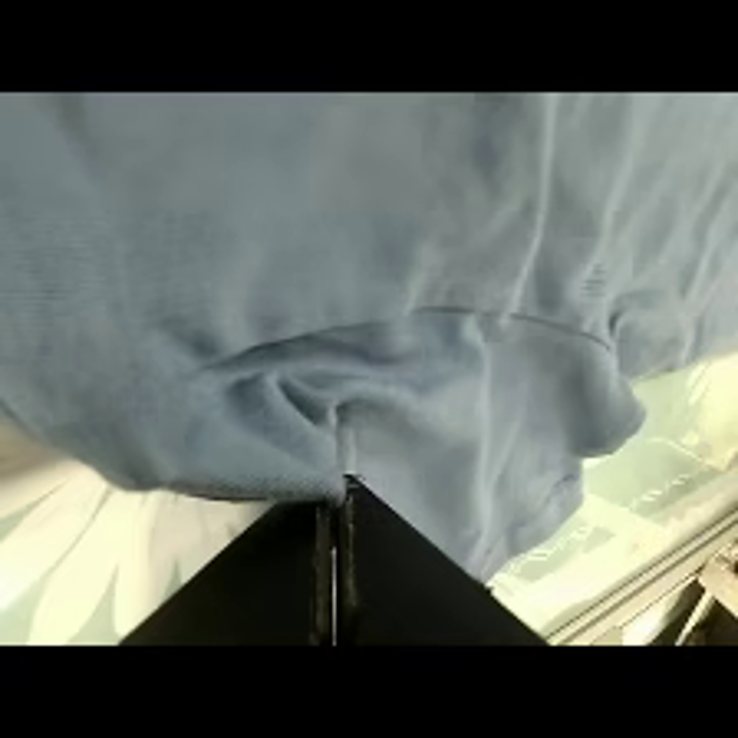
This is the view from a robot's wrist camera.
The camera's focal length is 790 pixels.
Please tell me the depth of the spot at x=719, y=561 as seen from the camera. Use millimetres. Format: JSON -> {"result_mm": 542}
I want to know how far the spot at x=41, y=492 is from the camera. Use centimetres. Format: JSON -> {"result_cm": 14.6}
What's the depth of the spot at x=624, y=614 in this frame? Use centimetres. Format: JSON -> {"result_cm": 47.4}
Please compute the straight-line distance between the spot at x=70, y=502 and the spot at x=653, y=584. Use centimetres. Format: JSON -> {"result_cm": 42.8}
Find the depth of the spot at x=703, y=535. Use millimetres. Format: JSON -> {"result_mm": 519}
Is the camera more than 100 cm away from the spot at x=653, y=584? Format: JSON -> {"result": false}
